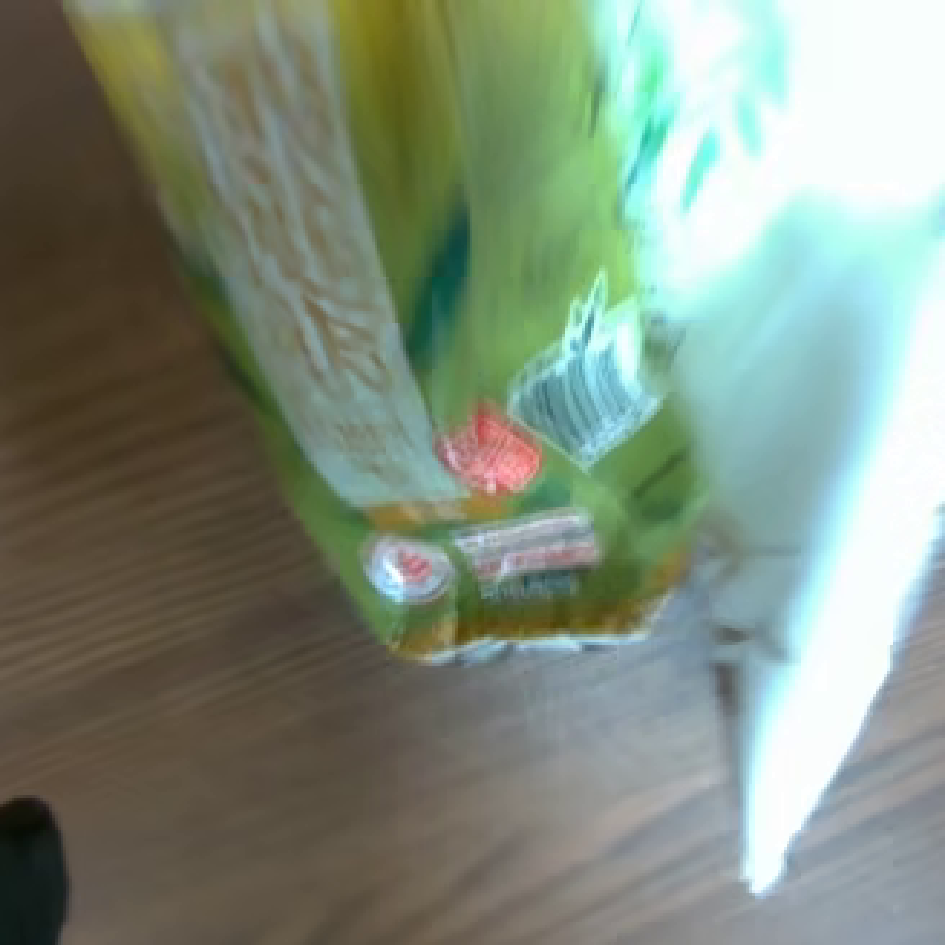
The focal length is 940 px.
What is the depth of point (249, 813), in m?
0.231
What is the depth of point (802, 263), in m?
0.133
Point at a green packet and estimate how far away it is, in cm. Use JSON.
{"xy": [373, 139], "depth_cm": 11.4}
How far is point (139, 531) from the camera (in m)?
0.189
